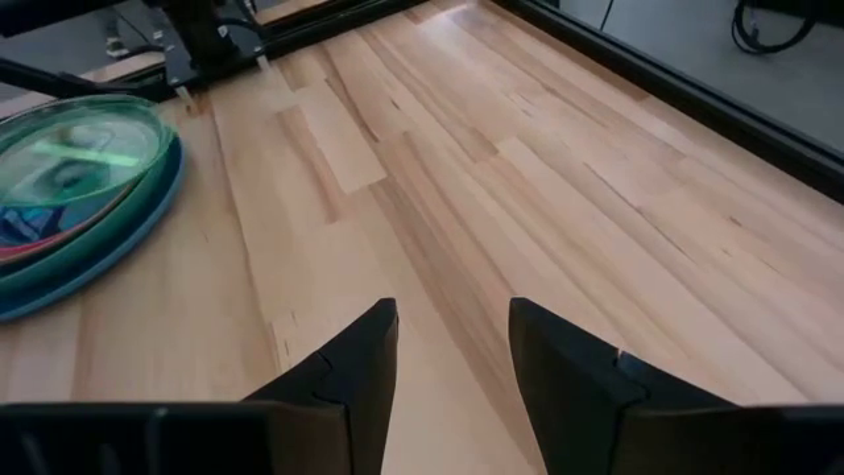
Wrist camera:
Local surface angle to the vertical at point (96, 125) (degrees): 76 degrees
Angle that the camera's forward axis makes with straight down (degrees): 40 degrees
